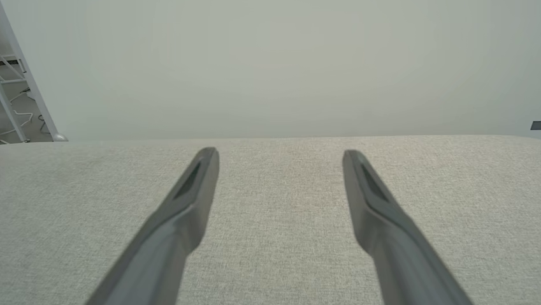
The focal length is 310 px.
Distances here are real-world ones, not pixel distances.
the spot at (173, 94) to the spot at (331, 139) straight line: 0.400 metres.
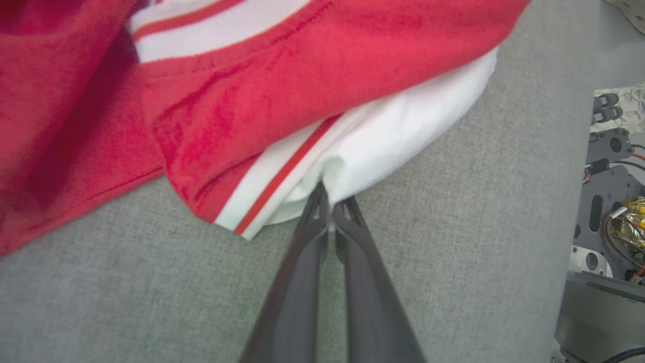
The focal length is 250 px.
the spot at (360, 38) to the white sleeve at (402, 131) straight line: 0.037 metres.
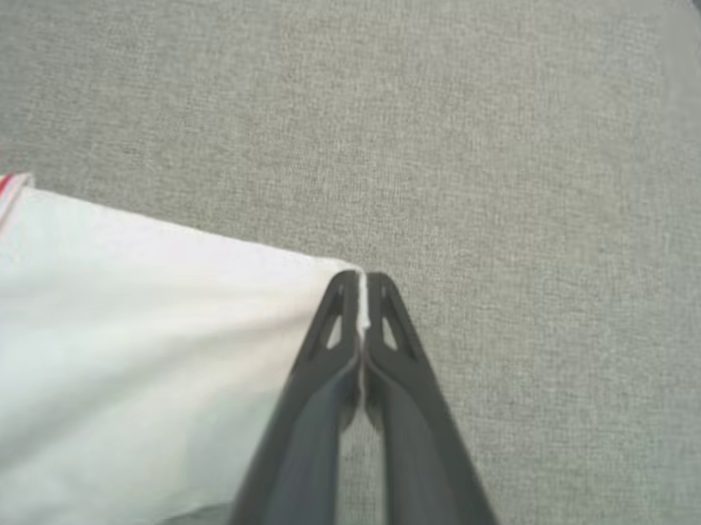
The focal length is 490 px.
the spot at (69, 430) to the white sleeve at (107, 361) straight line: 0.023 metres.
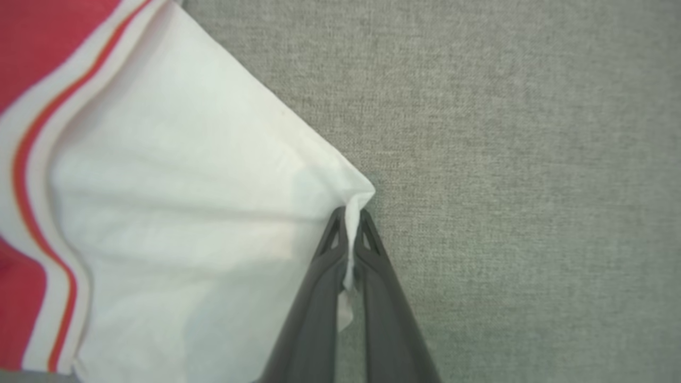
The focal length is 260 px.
the spot at (456, 63) to the garment at (187, 186) straight line: 0.109 metres.
